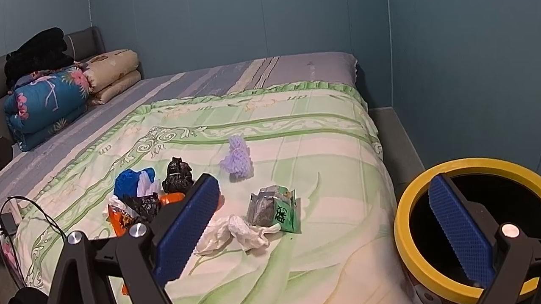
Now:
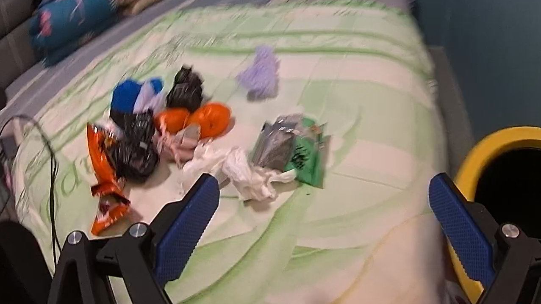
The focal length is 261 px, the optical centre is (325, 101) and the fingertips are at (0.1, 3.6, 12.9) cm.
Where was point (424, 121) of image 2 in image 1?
[370, 176]
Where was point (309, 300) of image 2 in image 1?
out of view
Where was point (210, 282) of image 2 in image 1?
out of view
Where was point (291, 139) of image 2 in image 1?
[273, 203]
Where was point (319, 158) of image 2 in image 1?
[295, 213]
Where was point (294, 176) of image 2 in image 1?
[279, 228]
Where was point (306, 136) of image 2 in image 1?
[282, 199]
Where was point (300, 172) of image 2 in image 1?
[283, 224]
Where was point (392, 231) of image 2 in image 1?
[355, 253]
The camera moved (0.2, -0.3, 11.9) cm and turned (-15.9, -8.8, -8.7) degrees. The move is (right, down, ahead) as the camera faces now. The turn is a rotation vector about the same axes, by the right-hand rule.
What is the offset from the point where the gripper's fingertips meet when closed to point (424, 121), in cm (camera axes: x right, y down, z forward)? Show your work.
Match in image 1: (370, 176)
Lens distortion: too large to triangulate
Depth by eye ~ 35.5 cm
Right of the camera ~ 14.2 cm
Down from the camera ~ 3.0 cm
Offset = (right, down, depth) - fingertips = (14.2, 3.0, 35.5) - (0.1, 3.6, 12.9) = (14.1, -0.6, 22.6) cm
If I closed now, would that point be between the fingertips? no
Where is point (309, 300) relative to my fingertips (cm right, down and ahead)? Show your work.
Match in image 1: out of view, so can't triangulate
Depth by eye ~ 16.2 cm
Right of the camera ~ -1.2 cm
Down from the camera ~ 15.8 cm
Offset = (right, down, depth) - fingertips = (-1.2, 15.8, 16.2) - (0.1, 3.6, 12.9) = (-1.3, 12.2, 3.3) cm
If I closed now, would that point be between the fingertips? no
